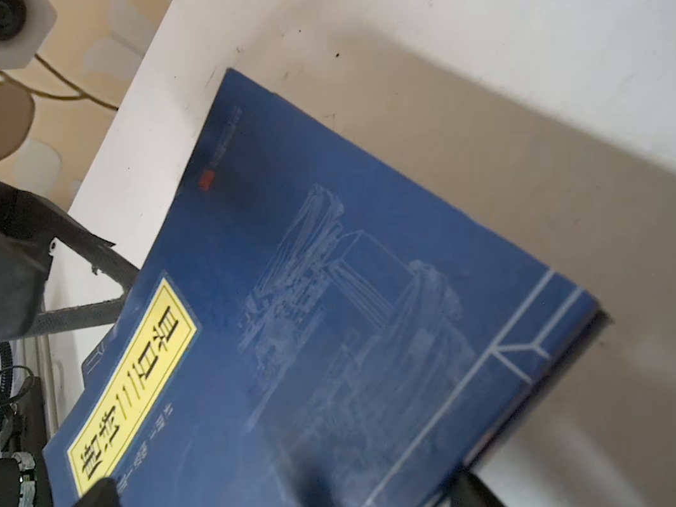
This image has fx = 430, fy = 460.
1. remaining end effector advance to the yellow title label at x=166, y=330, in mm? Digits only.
72
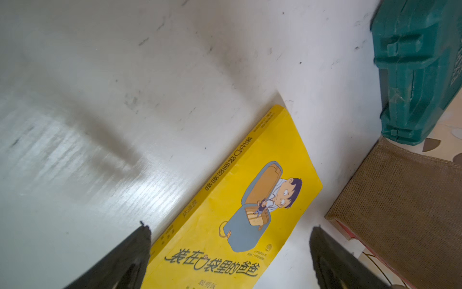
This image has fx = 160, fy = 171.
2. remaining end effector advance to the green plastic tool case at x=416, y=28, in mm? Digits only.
130
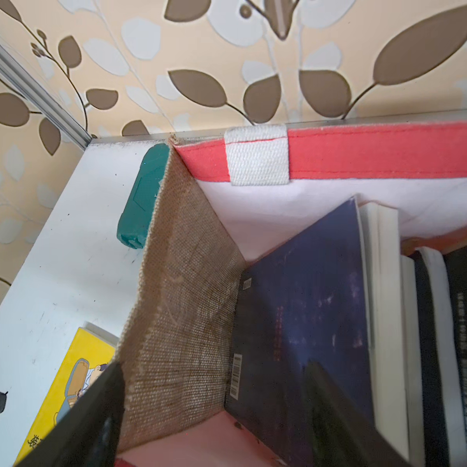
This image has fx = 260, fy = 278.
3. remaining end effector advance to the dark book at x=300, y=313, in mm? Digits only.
87
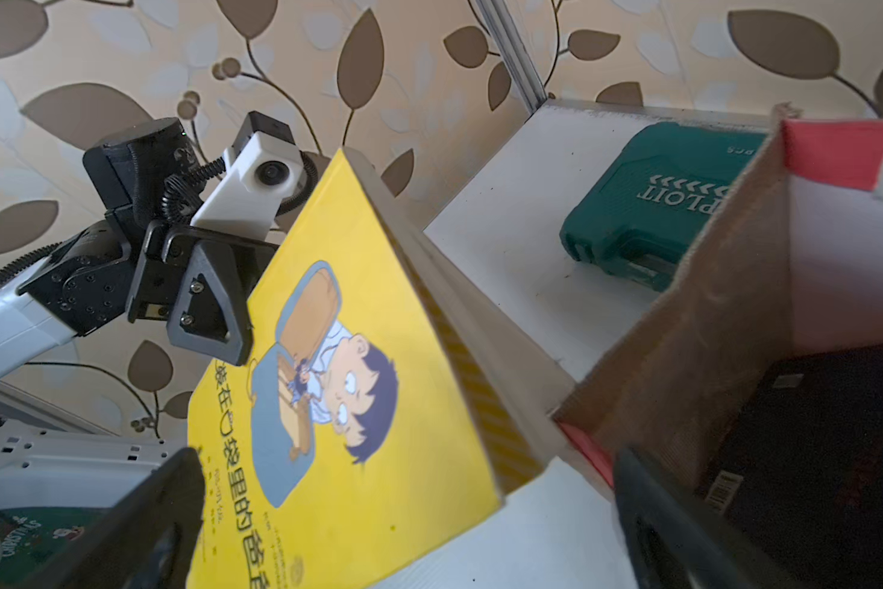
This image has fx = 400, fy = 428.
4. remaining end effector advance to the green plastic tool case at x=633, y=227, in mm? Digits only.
333
